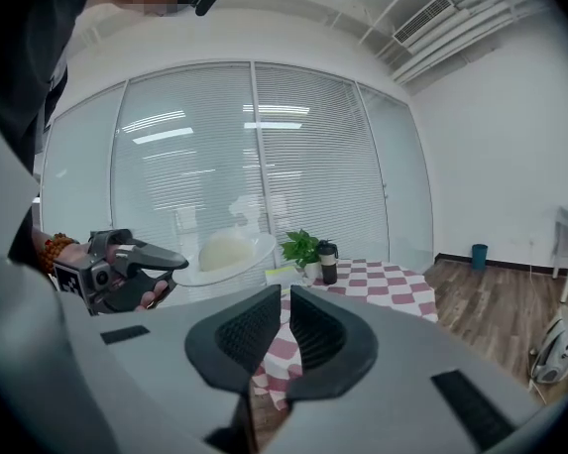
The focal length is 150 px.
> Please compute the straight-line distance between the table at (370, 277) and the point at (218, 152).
The segment joining the table at (370, 277) and the point at (218, 152) has a length of 116.0cm.
